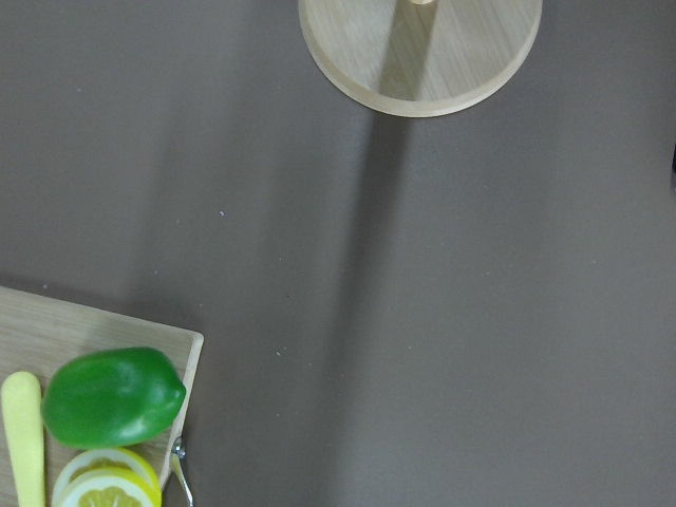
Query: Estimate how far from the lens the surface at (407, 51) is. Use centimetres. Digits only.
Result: 29.7
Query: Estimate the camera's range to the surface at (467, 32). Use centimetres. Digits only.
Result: 29.7
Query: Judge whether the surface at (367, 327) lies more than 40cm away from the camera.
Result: Nope
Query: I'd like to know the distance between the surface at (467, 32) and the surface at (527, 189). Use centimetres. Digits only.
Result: 10.3
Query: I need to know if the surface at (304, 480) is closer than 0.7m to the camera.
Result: Yep
